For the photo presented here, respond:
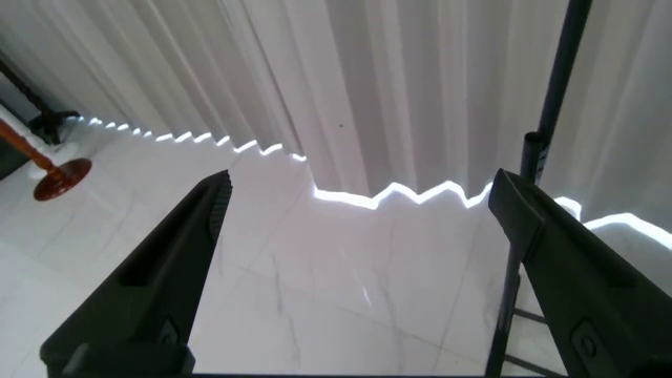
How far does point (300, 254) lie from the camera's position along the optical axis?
1.297m

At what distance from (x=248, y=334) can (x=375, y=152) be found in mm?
785

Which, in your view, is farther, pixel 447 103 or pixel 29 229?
pixel 29 229

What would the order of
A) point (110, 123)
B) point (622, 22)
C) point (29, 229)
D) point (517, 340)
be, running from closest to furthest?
point (622, 22), point (517, 340), point (29, 229), point (110, 123)

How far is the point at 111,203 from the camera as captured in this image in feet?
5.769

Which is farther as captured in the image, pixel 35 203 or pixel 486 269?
pixel 35 203

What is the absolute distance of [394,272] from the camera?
117.0 centimetres

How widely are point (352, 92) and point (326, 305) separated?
70.9cm

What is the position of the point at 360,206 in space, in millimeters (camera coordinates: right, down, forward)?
(116, 62, 1381)

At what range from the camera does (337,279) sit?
1.199 metres

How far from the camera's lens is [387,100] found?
3.735 ft

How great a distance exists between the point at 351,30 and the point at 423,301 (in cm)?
85.3

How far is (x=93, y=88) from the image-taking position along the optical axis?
1984mm

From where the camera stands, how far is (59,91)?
7.303 ft

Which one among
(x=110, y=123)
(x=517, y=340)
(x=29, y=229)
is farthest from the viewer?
(x=110, y=123)

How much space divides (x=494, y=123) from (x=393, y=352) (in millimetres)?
772

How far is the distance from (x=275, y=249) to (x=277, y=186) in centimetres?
32.6

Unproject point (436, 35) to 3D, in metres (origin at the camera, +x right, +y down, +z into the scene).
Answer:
(0.281, -0.420, 0.911)

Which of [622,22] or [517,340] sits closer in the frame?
[622,22]

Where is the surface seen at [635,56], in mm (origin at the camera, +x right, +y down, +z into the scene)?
(690, -307, 763)

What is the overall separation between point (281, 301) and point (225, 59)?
0.970 metres

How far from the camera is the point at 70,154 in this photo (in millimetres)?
2181

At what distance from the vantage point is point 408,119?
1.149 m
